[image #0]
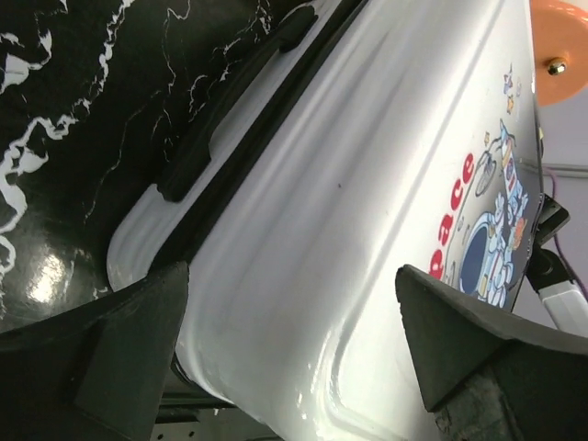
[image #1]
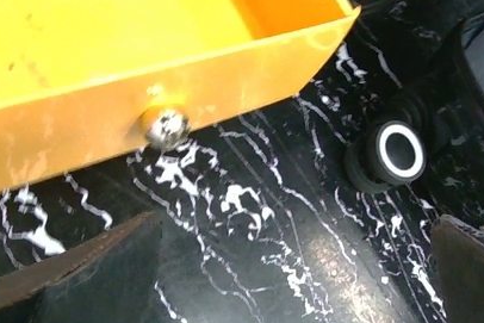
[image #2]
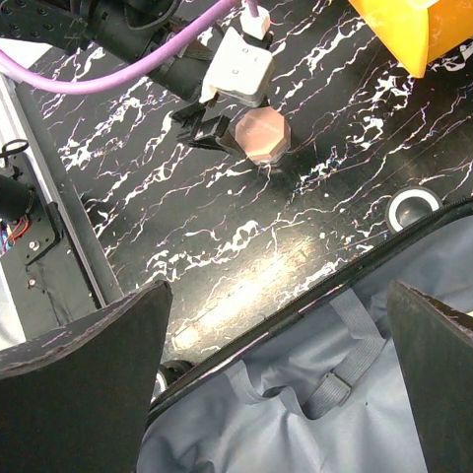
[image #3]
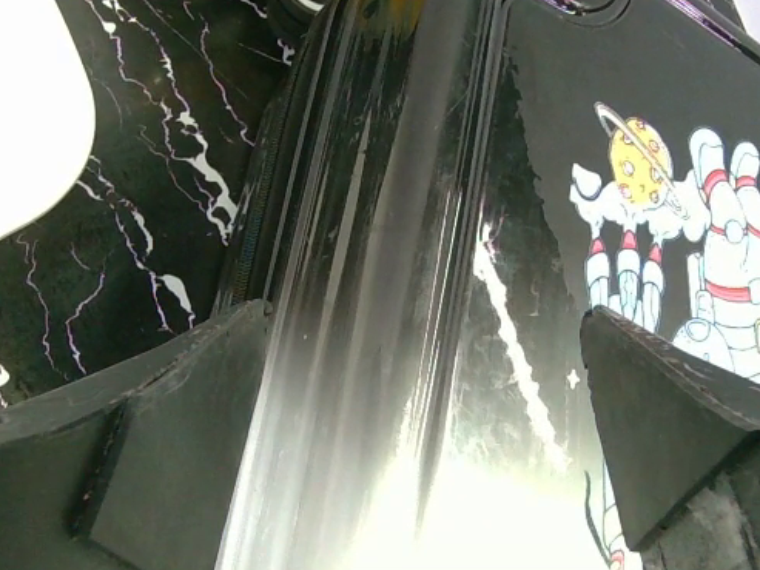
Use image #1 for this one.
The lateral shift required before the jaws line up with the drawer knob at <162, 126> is 6 centimetres to the left.
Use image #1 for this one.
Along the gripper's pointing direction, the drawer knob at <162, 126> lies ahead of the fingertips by 7 centimetres.
